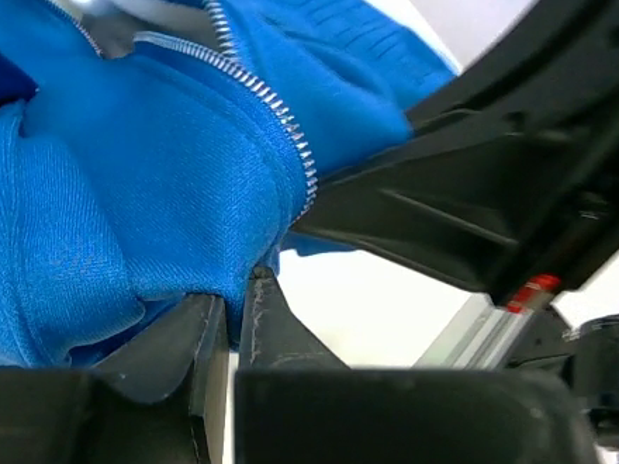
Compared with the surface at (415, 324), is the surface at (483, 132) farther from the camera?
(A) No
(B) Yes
A
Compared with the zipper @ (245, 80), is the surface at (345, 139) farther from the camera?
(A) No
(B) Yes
B
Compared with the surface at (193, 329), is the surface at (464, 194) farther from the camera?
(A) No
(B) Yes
B
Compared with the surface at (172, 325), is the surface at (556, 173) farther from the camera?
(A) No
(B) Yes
B
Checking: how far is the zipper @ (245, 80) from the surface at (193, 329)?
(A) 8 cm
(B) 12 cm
A
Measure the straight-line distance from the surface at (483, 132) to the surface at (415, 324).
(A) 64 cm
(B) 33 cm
B
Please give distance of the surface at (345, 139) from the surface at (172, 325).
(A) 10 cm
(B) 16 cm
A
